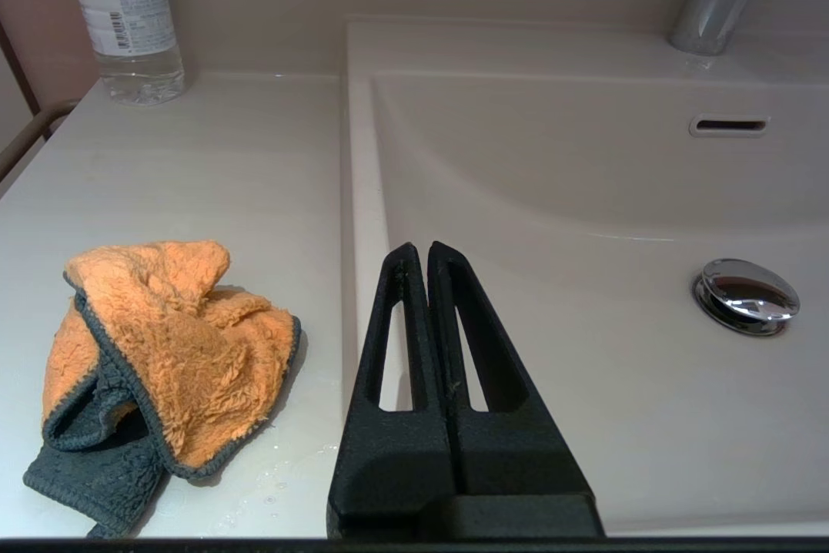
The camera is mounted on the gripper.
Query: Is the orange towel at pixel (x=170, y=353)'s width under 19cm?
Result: yes
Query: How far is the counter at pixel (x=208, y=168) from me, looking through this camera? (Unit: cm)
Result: The camera is 36.7cm from the counter at pixel (x=208, y=168).
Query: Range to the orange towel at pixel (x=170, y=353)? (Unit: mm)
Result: The camera is 176mm from the orange towel at pixel (x=170, y=353).
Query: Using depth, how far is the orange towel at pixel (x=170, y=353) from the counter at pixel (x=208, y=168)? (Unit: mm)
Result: Around 226mm.
